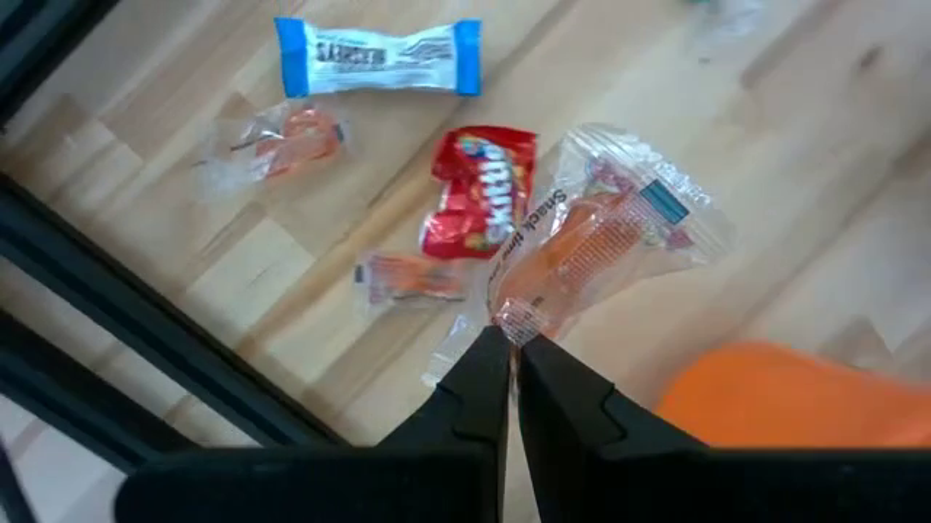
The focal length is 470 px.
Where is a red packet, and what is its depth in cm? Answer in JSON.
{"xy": [486, 154], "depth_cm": 21.9}
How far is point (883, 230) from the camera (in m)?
0.291
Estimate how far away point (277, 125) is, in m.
0.222
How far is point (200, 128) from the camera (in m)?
0.222
